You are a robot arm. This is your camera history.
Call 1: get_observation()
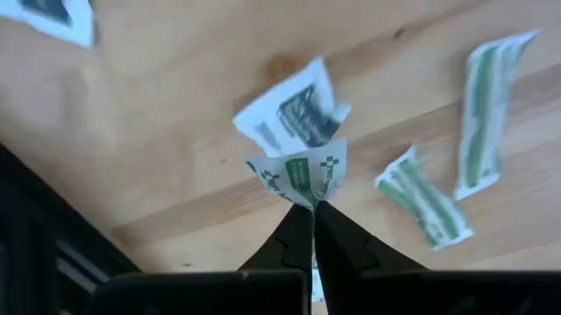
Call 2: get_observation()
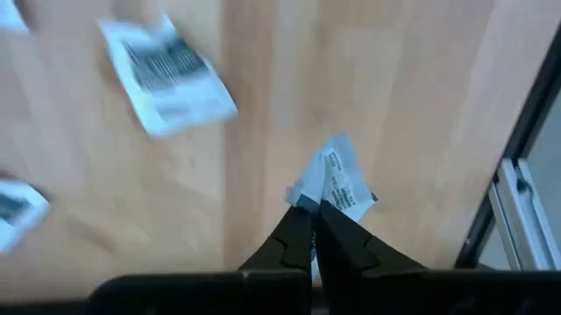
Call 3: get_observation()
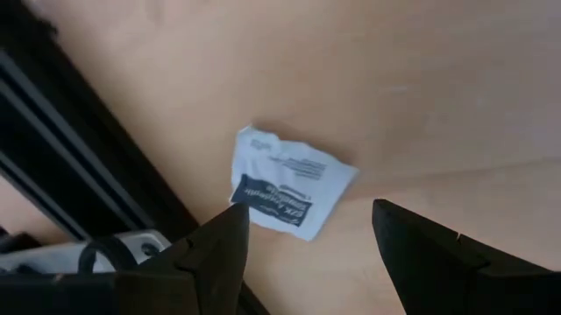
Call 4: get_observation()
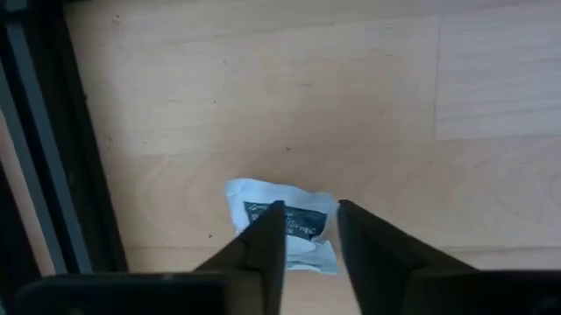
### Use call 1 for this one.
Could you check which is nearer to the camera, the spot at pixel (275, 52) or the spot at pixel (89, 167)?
It looks like the spot at pixel (275, 52) is nearer.

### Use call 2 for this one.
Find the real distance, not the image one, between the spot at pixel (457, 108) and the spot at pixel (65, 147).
Close to 8.5 inches.

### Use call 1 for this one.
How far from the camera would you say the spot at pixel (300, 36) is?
Depth: 5.0 inches.

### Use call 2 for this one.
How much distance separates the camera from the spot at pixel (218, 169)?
I'd estimate 6.4 inches.

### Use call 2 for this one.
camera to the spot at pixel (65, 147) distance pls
About 5.8 inches.

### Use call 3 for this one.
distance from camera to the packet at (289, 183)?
Somewhere near 5.0 inches.

